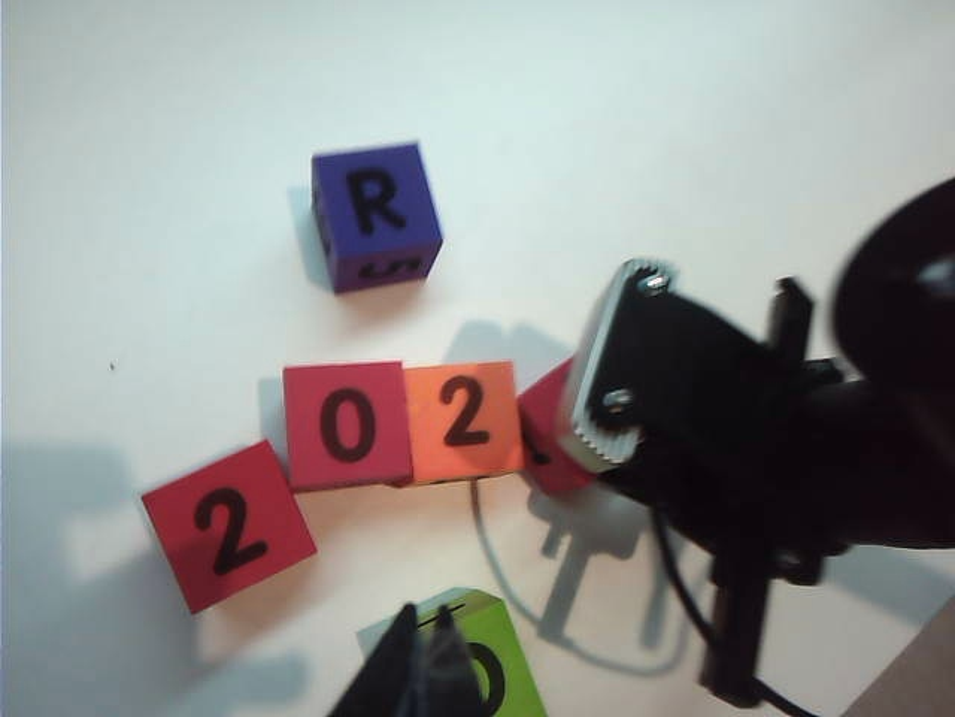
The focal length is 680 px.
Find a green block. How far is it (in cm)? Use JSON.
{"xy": [509, 690], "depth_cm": 28.0}
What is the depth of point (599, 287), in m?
0.388
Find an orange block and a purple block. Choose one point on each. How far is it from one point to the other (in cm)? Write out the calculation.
Orange block: pixel (463, 404), depth ~ 30.1 cm
Purple block: pixel (373, 205), depth ~ 31.0 cm
Gap across the image ~ 9.9 cm
Depth gap = 31.0 - 30.1 = 0.9 cm
Total distance = sqrt(gap across the image**2 + depth gap**2) = sqrt(9.9**2 + 0.9**2) = 9.9 cm
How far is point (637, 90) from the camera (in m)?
0.424
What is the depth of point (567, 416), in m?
0.218
